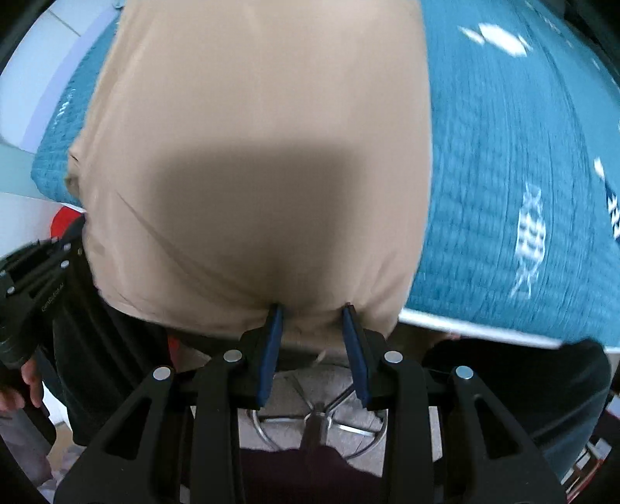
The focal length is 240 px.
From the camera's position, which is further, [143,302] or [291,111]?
[143,302]

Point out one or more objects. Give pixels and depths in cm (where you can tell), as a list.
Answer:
- garment [251, 155]: 10.3 cm
- teal cover [522, 174]

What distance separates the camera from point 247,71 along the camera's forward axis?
0.309 feet

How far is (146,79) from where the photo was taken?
0.095 metres

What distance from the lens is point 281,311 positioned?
113mm

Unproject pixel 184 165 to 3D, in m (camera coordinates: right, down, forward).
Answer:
(-0.064, -0.045, 0.105)

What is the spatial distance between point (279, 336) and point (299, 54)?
0.139 metres

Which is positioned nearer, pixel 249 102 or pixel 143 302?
pixel 249 102

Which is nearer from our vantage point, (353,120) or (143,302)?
(353,120)

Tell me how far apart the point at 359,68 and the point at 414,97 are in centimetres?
3.2

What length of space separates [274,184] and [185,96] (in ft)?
0.248

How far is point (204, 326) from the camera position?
0.121 metres

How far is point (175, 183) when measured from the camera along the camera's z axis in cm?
10.6

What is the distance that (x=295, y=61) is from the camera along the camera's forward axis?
0.305 feet

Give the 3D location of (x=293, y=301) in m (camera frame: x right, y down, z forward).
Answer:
(-0.008, 0.023, 0.115)

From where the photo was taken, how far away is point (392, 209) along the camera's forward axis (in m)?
0.111

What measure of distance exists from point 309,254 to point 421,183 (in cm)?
6.7

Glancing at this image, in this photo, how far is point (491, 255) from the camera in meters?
0.113
